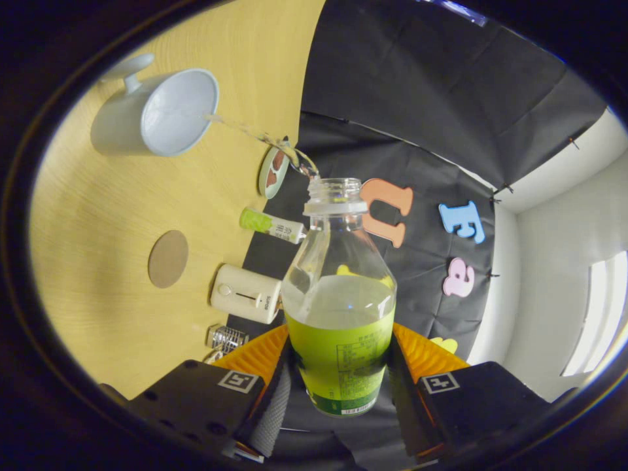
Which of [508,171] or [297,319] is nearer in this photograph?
[297,319]

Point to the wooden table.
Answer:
(109,216)

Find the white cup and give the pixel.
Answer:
(156, 112)

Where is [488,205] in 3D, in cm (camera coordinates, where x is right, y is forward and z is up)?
(118.6, 106.3, 25.5)

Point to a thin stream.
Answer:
[253, 135]

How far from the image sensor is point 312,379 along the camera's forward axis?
10.5 cm

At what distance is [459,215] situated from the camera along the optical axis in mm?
994

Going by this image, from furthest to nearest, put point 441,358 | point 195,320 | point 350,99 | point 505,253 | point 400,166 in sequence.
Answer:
point 505,253 → point 400,166 → point 350,99 → point 195,320 → point 441,358

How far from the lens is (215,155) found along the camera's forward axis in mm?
343

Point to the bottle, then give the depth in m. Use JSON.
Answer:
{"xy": [339, 307], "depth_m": 0.090}

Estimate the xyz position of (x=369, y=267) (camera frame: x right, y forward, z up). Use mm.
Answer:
(27, 99, -18)

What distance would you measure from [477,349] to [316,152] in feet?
5.728

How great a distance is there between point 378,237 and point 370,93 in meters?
0.796

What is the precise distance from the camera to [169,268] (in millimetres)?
297

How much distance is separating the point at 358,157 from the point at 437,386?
3.290ft

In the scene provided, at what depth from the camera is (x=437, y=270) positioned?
93.0cm

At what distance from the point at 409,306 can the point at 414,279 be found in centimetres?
15.7

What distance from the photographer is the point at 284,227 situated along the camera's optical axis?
0.561 m

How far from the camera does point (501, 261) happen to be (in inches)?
43.12

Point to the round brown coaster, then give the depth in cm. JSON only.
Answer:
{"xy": [168, 259], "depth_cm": 29.2}

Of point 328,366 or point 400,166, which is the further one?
point 400,166

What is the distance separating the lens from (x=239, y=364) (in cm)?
8.3
